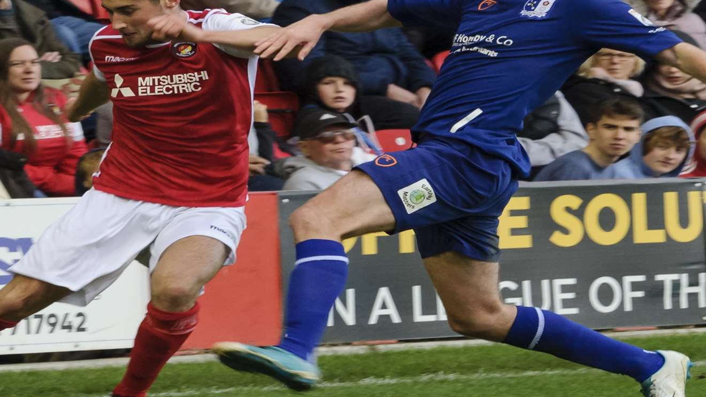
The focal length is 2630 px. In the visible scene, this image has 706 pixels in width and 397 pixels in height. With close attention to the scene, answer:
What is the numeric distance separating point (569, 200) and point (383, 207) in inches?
240

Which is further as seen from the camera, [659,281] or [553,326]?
[659,281]

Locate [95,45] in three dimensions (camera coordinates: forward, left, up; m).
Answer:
(9.50, 0.93, 0.55)

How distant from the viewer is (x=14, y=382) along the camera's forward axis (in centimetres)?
1236

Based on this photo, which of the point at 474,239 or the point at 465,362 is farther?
the point at 465,362

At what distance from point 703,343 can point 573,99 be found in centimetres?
363

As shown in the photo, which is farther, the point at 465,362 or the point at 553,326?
the point at 465,362

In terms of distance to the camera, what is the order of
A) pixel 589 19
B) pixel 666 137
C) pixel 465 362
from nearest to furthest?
pixel 589 19 < pixel 465 362 < pixel 666 137

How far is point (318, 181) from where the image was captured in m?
14.7

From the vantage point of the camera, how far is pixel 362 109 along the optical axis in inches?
661

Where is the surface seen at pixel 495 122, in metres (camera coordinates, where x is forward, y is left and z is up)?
(8.99, -0.49, 0.26)

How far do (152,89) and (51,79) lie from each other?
272 inches

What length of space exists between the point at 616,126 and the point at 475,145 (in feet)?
21.6

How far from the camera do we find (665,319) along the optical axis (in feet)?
47.9

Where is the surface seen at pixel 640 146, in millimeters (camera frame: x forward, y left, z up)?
(15747, -1715, 313)

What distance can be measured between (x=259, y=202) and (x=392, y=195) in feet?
17.8

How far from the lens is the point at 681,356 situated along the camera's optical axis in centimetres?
992

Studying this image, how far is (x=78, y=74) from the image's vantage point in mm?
16399

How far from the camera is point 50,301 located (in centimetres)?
935

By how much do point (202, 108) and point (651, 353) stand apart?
1958 mm

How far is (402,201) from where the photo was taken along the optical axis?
28.3ft

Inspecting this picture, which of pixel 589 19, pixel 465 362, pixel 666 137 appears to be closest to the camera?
pixel 589 19

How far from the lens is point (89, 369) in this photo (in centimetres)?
1308
